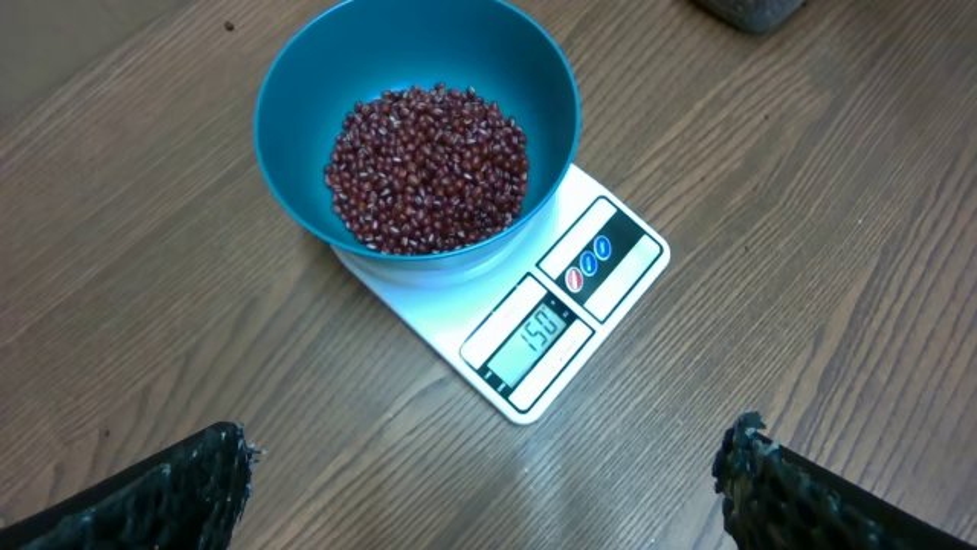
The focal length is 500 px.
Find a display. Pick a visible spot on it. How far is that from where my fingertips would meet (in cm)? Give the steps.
Where the fingertips would meet: pixel (485, 451), depth ~ 9.5 cm
Display: pixel (541, 329), depth ~ 30.3 cm
Forward = object depth - fingertip depth = 30.3 - 9.5 = 20.8 cm
Right of the fingertips ~ 3.2 cm
Down from the fingertips ~ -0.1 cm
Straight-line distance = sqrt(forward**2 + right**2 + down**2) = sqrt(20.8**2 + 3.2**2 + (-0.1)**2) = 21.0 cm
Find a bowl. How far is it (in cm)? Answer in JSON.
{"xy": [382, 45], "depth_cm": 30.2}
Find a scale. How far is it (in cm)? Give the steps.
Location: (516, 312)
Edge pixels: (428, 343), (581, 170)
Apparent size = sqrt((581 - 428)**2 + (343 - 170)**2) = 231 px
Real size ~ 15.1 cm
Distance from the camera = focal length * real size / apparent size = 500 * 15.1 / 231 = 32.7 cm
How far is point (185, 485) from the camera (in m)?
0.077
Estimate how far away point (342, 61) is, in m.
0.295
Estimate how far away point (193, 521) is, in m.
0.080
